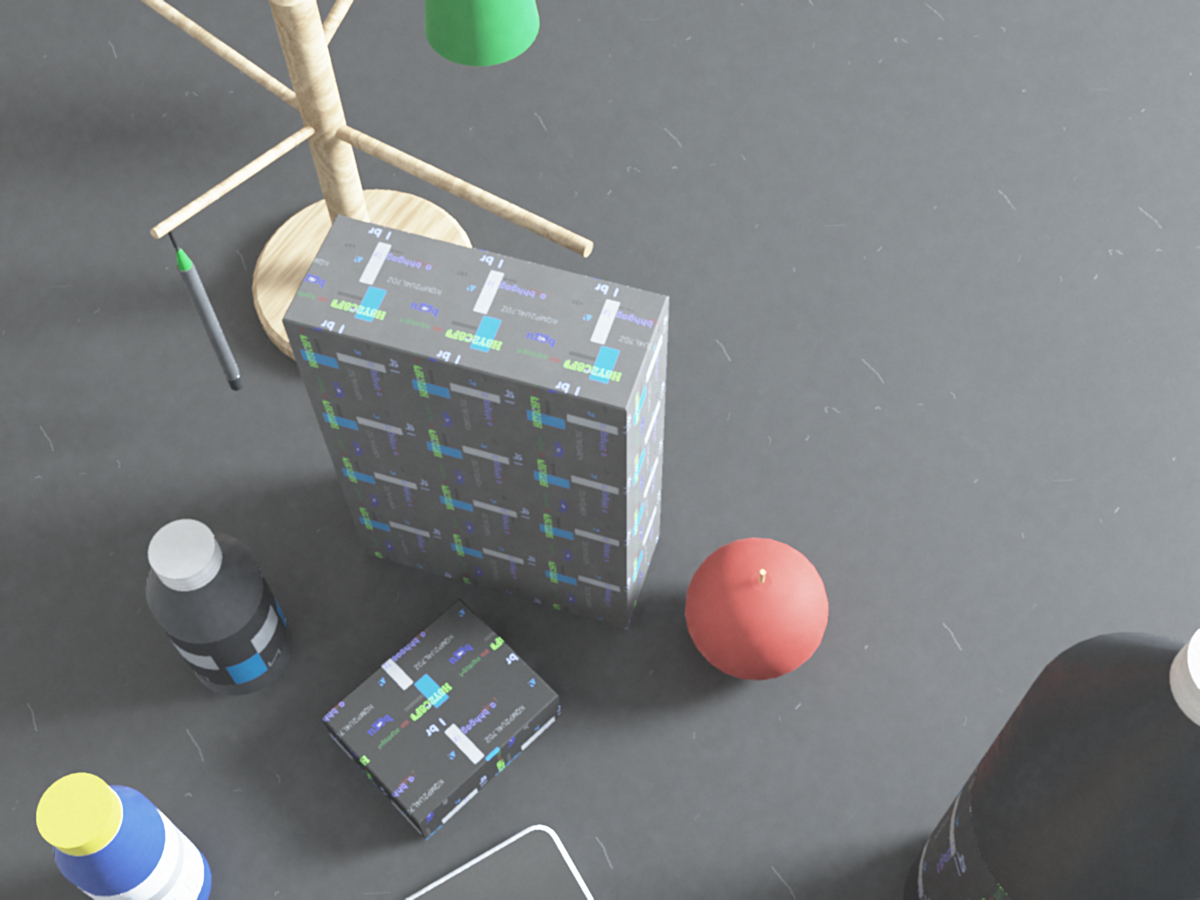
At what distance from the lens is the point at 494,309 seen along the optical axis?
58.5 centimetres

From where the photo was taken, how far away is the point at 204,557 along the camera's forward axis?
64.3 cm

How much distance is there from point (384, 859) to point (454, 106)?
1.610 feet

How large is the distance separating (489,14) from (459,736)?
0.40m

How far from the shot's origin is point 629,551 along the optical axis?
2.213ft

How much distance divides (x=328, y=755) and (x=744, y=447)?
0.921ft

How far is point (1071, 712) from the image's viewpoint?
456 mm

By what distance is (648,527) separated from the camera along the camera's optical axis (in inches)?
28.36

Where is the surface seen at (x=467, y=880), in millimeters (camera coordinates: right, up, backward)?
(-63, -204, -675)

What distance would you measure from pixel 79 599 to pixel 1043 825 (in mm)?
518

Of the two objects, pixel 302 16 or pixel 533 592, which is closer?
pixel 302 16

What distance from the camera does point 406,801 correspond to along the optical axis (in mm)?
673

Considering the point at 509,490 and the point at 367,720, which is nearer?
the point at 509,490

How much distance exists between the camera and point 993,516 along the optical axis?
0.78m

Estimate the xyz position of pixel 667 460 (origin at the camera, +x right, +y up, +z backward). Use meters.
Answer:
(0.038, -0.006, -0.798)

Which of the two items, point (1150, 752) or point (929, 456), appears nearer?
point (1150, 752)

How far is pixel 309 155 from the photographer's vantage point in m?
0.92
